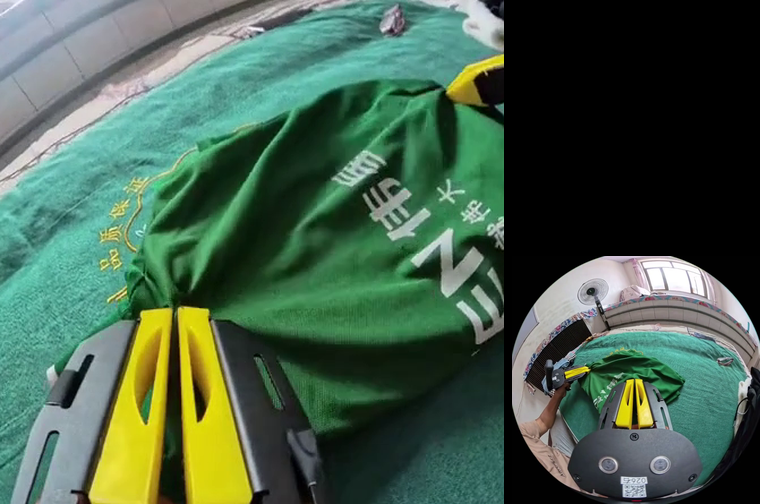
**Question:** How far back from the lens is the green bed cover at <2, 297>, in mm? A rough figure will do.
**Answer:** roughly 321 mm

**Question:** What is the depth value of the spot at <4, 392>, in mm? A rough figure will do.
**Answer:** roughly 222 mm

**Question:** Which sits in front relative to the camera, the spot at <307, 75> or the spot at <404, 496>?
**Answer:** the spot at <404, 496>

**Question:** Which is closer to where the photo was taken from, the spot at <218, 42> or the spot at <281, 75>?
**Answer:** the spot at <281, 75>

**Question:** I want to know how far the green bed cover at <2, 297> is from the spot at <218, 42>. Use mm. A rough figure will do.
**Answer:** roughly 735 mm

